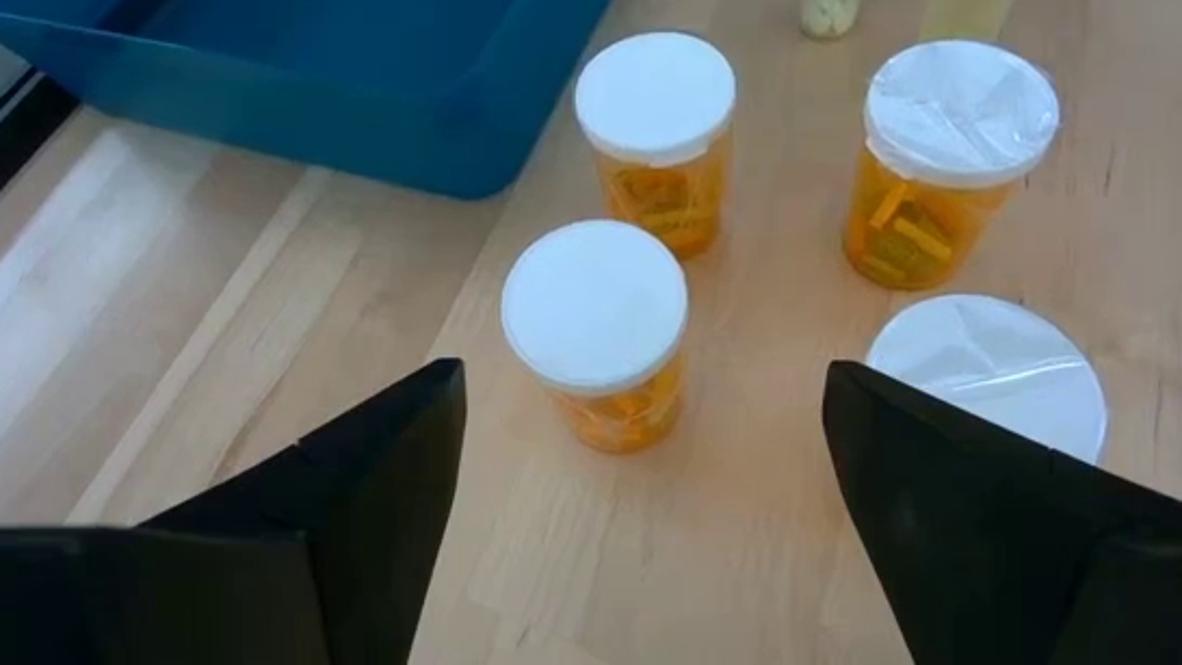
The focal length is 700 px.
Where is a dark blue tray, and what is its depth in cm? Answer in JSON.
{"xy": [343, 27], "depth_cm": 34.3}
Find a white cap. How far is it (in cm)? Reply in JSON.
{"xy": [964, 347], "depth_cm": 14.7}
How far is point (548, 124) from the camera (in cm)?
29.1
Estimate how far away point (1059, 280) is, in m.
0.224
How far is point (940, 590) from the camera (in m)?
0.075
